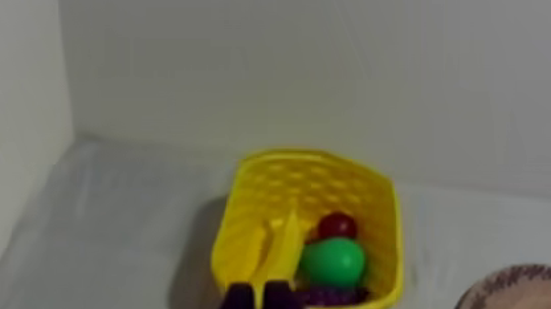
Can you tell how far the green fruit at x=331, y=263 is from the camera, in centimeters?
57.5
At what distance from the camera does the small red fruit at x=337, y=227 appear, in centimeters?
63.6
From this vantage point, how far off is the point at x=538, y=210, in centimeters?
76.3
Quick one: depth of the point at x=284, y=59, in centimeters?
69.9
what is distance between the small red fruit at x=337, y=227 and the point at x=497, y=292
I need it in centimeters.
23.2
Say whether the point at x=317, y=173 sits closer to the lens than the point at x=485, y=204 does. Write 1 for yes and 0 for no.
1
